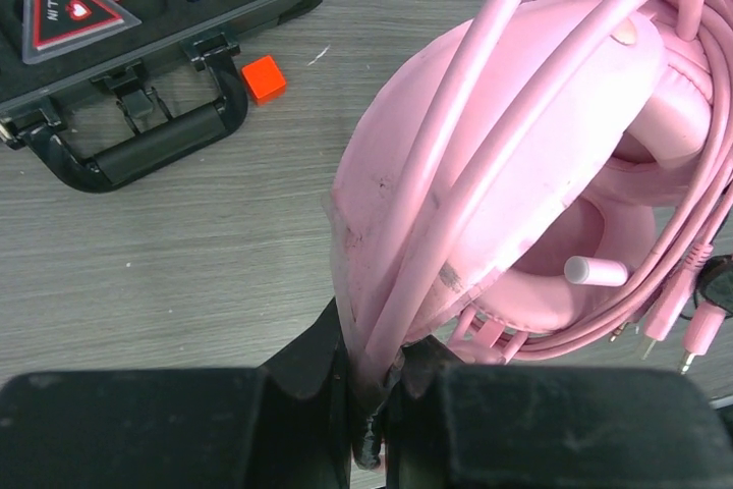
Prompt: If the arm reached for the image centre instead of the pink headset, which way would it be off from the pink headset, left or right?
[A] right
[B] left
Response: B

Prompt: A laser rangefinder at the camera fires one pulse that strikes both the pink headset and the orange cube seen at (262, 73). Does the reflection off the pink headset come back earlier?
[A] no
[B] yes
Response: B

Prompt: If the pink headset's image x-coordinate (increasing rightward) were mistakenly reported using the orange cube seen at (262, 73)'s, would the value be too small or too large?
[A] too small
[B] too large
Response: A

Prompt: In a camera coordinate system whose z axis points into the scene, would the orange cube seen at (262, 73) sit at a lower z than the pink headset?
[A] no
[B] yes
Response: A

